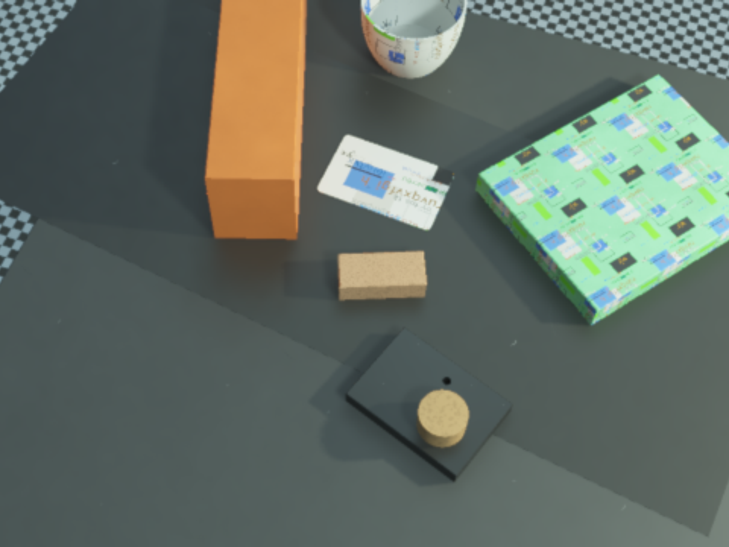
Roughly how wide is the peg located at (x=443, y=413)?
0.031 meters
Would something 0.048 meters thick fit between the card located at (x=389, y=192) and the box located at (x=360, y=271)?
no
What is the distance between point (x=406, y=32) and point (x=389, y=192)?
0.150 meters
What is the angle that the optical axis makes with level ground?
60 deg
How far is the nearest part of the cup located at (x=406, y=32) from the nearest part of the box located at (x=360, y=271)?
0.154 meters
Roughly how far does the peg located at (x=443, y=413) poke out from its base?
0.018 meters
